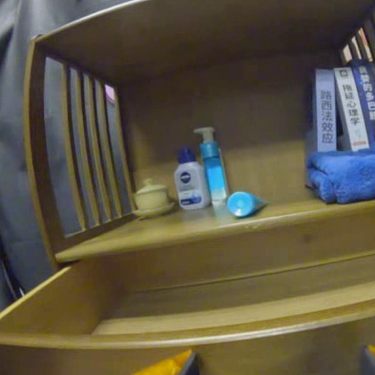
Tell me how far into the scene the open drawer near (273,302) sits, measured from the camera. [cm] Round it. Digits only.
36
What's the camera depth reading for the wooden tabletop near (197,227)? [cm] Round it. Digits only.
39
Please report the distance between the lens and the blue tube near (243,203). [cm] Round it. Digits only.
37
